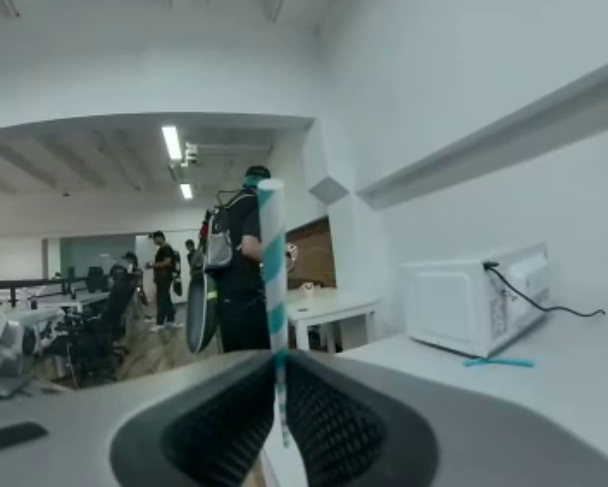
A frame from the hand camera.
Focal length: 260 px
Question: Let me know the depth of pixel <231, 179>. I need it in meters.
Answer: 5.080m

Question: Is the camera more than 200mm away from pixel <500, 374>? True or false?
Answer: true

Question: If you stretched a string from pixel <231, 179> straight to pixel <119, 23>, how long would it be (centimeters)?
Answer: 376.6cm

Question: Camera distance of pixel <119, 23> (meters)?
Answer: 1.340m

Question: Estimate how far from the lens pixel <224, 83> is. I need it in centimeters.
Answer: 164.5cm

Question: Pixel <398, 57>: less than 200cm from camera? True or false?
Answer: true

